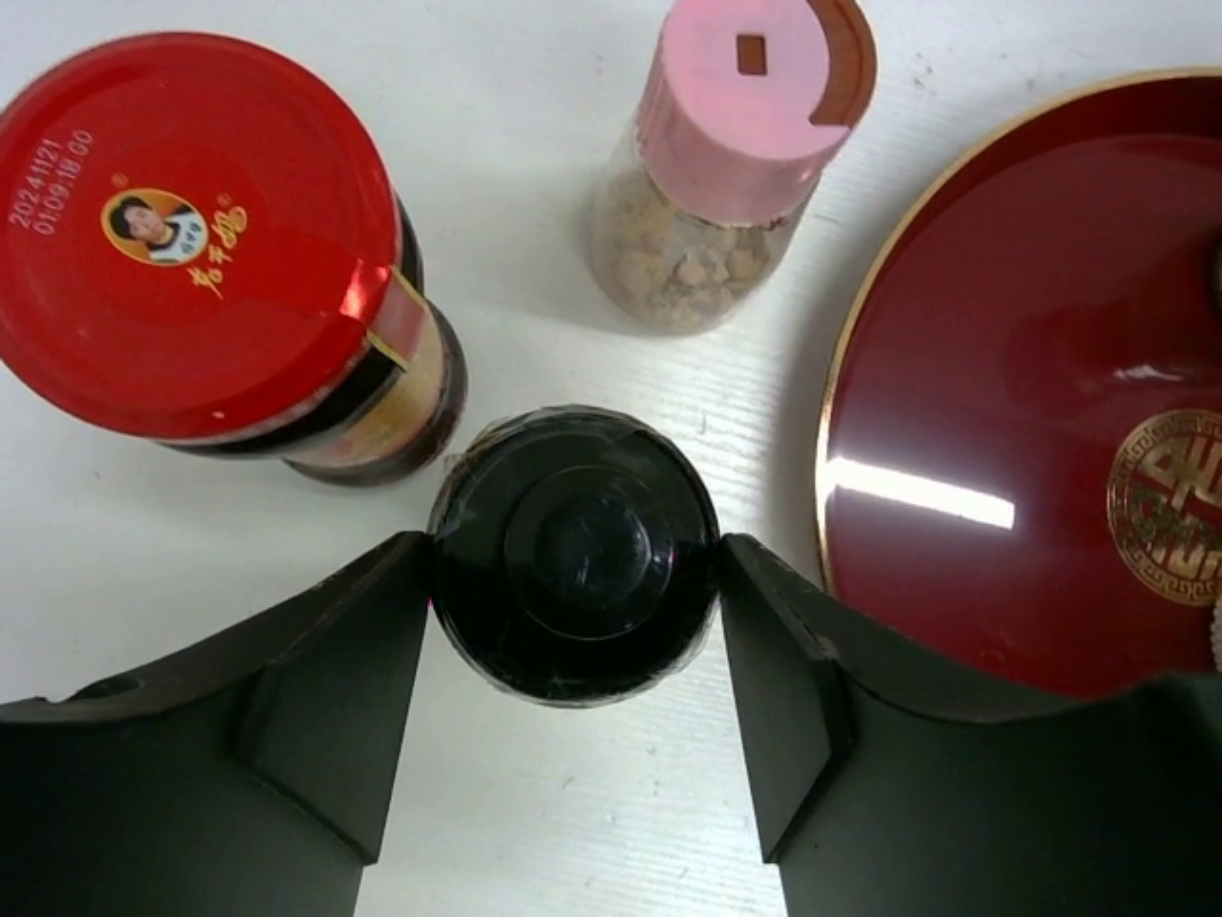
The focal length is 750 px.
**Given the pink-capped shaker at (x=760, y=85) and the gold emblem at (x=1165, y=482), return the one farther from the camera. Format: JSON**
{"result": "gold emblem"}

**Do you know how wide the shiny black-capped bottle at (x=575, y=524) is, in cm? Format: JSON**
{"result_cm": 5.3}

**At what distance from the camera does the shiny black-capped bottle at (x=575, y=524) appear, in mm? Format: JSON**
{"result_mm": 134}

